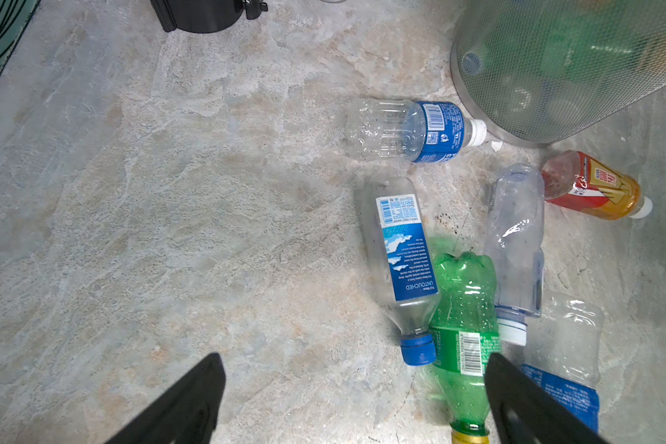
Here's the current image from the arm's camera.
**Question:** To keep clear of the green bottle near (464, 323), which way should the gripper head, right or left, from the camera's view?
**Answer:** left

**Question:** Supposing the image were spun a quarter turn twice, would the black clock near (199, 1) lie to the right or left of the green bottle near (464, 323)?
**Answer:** right

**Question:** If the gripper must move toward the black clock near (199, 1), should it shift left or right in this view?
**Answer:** left

